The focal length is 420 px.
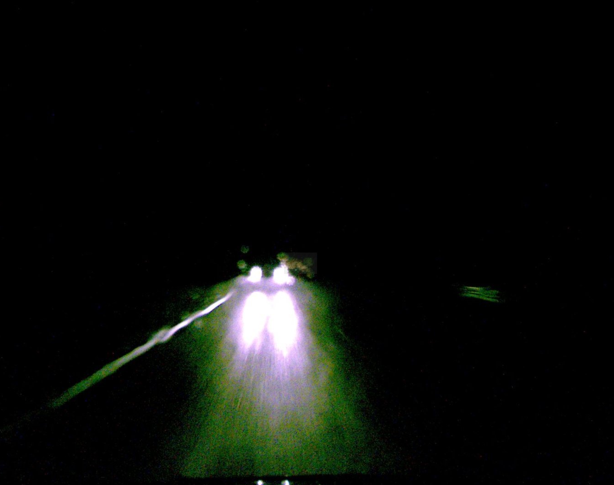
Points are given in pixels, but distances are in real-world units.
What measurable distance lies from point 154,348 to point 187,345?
722mm

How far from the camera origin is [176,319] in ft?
36.6

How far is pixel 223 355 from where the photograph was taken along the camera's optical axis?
741 cm

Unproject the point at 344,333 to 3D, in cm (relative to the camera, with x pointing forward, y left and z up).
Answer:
(974, -88, -213)

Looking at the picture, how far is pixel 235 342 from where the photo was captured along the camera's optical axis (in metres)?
8.74

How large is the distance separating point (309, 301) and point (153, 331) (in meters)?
9.26

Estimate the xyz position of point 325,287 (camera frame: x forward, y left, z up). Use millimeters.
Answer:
(25497, -1137, -2730)

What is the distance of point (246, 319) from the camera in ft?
39.4

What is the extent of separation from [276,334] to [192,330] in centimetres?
238

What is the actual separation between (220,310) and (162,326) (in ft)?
15.3

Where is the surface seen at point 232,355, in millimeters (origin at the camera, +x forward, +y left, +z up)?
(7413, 1350, -2062)

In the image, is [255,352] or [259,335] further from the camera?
[259,335]

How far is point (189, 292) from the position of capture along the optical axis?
59.0ft

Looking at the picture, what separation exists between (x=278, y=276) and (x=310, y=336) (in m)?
16.7

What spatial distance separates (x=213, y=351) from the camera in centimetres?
774

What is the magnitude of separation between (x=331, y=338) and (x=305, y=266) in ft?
184

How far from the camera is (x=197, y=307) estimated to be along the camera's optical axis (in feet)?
46.6

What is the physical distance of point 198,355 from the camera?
745cm

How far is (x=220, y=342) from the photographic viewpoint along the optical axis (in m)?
8.69
